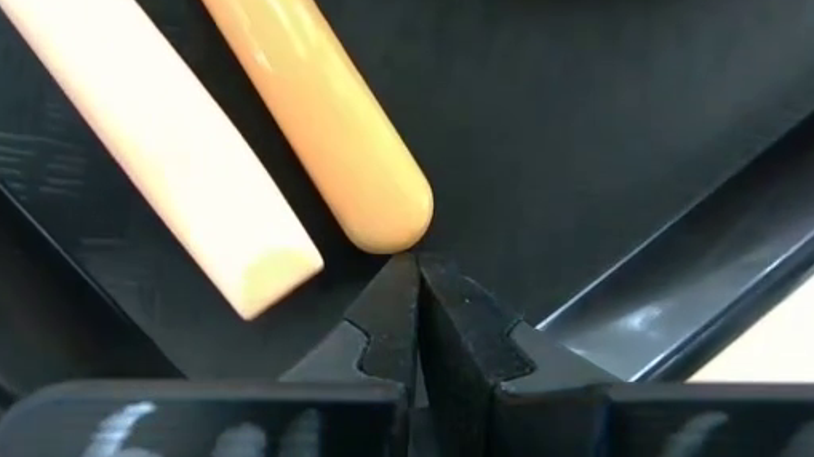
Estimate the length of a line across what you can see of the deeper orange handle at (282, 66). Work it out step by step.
Real size ~ 1.7 cm
Endpoints: (254, 84), (333, 35)
Size in the image = sqrt((333 - 254)**2 + (84 - 35)**2) = 93 px
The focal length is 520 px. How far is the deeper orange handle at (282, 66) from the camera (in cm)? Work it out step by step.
Distance = focal length * real size / size in the image = 520 * 1.7 / 93 = 9.5 cm
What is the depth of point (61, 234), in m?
0.096
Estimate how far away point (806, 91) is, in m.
0.137
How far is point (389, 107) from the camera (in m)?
0.108
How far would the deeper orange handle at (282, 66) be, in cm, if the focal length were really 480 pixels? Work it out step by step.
Distance = focal length * real size / size in the image = 480 * 1.7 / 93 = 8.8 cm
